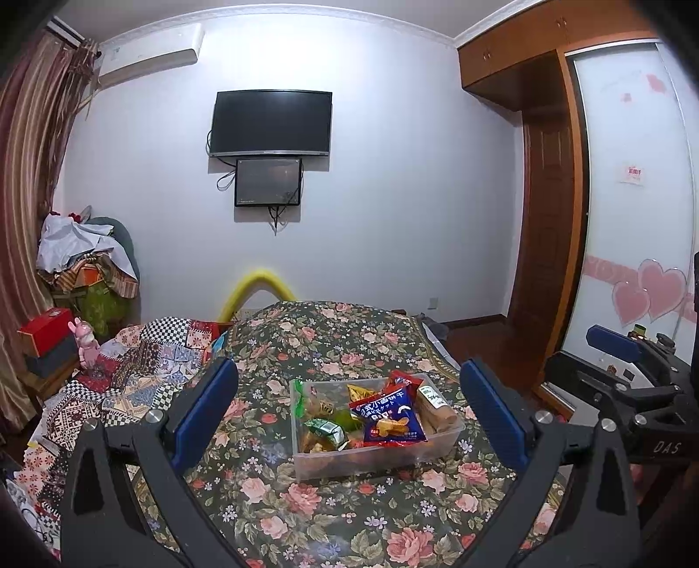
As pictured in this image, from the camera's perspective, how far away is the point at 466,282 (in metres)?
2.08

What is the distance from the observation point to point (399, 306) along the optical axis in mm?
1970

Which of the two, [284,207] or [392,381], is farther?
[284,207]

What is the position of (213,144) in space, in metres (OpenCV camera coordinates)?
(-0.798, -0.799, 1.269)

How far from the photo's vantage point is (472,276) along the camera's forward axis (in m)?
2.09

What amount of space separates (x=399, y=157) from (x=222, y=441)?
178.1 cm

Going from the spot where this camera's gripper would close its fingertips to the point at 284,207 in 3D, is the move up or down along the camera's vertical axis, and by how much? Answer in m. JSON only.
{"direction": "up", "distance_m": 0.486}

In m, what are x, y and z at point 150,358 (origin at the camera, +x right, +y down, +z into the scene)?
(-0.788, 0.302, 0.811)

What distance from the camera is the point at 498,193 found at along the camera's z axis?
193.3 centimetres

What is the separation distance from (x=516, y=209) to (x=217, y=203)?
2.37 meters

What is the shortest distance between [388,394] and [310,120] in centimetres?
153.6

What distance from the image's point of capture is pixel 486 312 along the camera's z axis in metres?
2.26

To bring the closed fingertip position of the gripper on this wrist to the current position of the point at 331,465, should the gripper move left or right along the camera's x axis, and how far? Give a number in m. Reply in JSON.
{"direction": "left", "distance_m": 0.025}

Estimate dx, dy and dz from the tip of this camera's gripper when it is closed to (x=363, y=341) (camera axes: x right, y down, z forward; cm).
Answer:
(3.9, 14.7, 67.4)

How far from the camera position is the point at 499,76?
1.25 meters

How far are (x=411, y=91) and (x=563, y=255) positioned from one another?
1.65 meters

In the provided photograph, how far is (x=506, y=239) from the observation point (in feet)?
6.84

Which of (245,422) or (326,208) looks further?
(326,208)

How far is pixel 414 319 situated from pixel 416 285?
1.03m

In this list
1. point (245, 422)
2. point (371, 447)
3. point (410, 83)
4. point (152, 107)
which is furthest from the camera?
point (410, 83)

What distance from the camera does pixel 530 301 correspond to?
6.267 feet

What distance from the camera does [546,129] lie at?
1.49m

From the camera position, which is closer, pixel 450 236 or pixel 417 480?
pixel 417 480

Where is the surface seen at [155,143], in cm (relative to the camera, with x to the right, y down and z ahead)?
(-124.0, -88.0, 119.8)

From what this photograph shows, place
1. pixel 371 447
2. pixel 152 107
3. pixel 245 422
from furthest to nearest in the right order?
pixel 152 107, pixel 245 422, pixel 371 447

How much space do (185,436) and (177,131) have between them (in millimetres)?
1840

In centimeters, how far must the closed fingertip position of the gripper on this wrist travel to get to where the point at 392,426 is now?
24.2
